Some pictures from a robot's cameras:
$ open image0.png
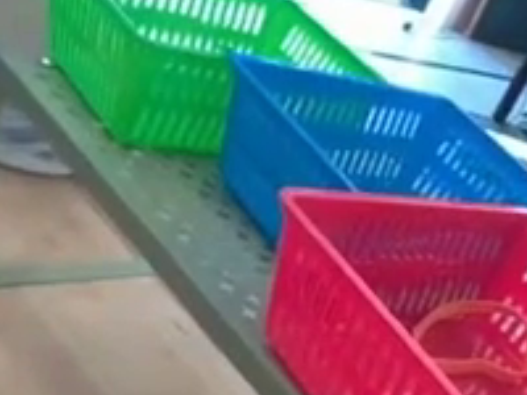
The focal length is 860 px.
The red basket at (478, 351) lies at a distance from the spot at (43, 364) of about 236 mm.
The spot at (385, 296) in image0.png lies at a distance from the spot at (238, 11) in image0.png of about 233 mm.
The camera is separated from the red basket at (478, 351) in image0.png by 369 mm.
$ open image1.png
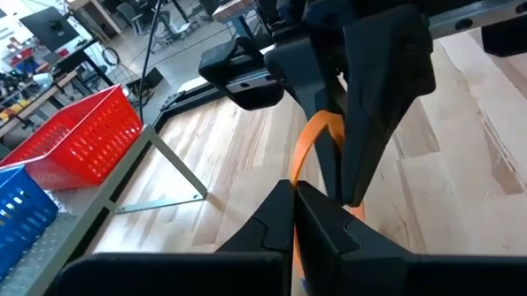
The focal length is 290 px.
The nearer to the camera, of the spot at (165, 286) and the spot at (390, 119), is the spot at (165, 286).
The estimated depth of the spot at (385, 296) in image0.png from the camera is 345 mm.
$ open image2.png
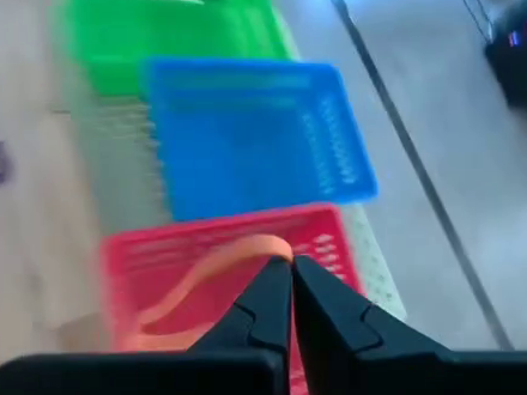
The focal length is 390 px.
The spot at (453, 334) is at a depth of 1621 mm.
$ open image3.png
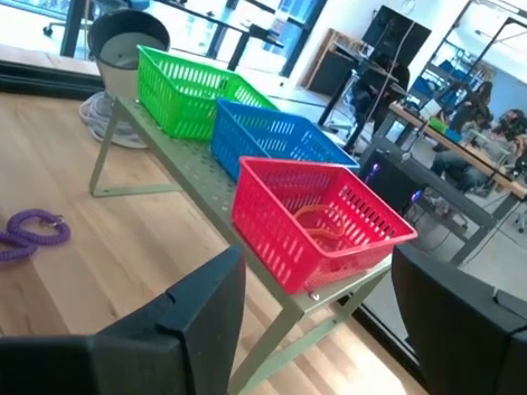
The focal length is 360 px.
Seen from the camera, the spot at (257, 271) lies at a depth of 296 mm.
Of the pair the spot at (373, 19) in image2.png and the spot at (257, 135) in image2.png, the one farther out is the spot at (373, 19) in image2.png.
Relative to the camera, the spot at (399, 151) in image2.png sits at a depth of 1846 mm.
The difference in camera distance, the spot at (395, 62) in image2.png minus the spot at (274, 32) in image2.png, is 1750 mm.
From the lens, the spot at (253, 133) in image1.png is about 494 mm away.
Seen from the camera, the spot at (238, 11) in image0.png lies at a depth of 516 mm.
